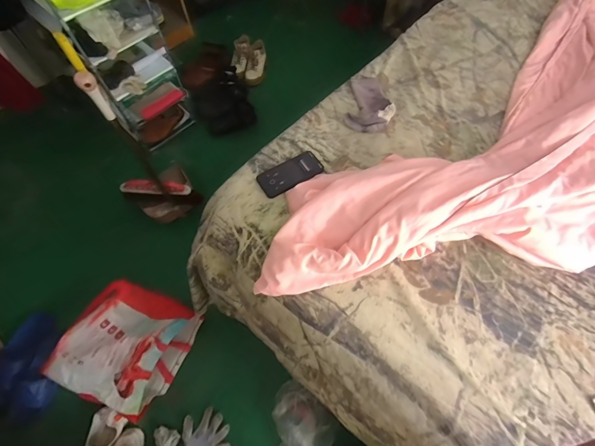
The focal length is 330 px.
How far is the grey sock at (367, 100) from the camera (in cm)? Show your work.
Edges: (369, 77), (369, 132)
True size ≈ 16.4 cm
Size in pixels = 132 - 77 = 55 px
Depth = focal length · true size / size in pixels = 330 · 16.4 / 55 = 98.4 cm
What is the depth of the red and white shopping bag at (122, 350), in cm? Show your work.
Edges: (158, 292), (94, 402)
True size ≈ 44.8 cm
Size in pixels = √((158 - 94)² + (402 - 292)²) = 127 px
Depth = focal length · true size / size in pixels = 330 · 44.8 / 127 = 116.4 cm
